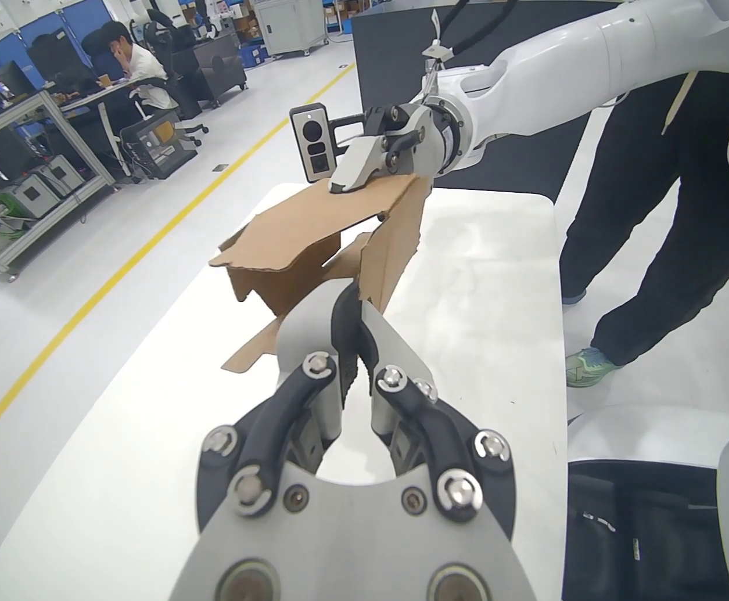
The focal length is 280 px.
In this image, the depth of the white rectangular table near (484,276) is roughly 413mm.
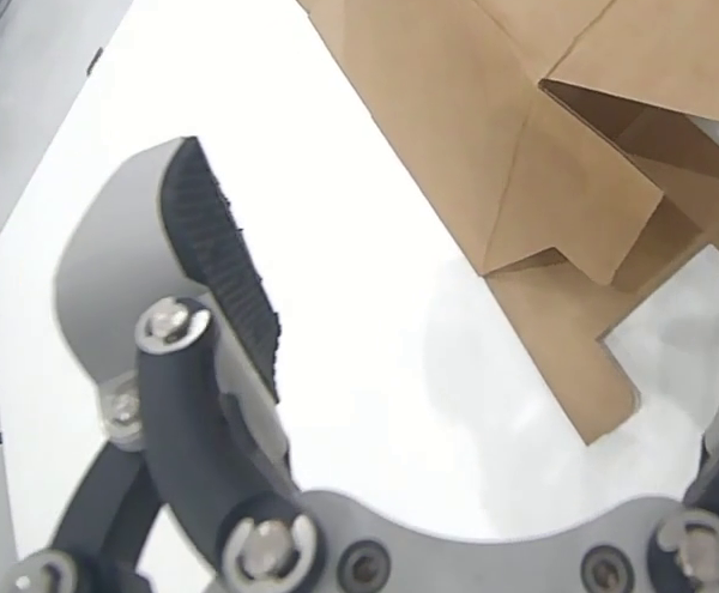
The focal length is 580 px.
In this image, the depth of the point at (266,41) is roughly 286mm.
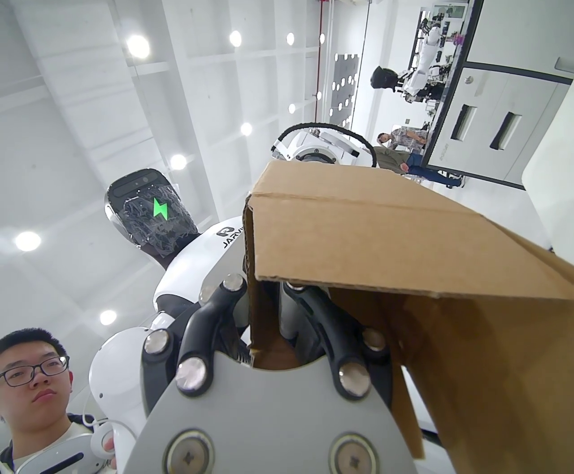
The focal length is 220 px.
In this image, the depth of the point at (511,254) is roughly 75mm.
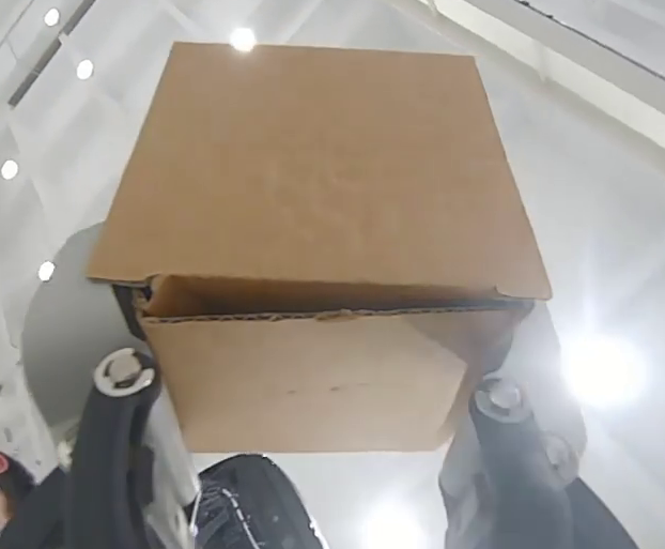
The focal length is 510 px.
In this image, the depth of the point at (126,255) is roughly 91mm.
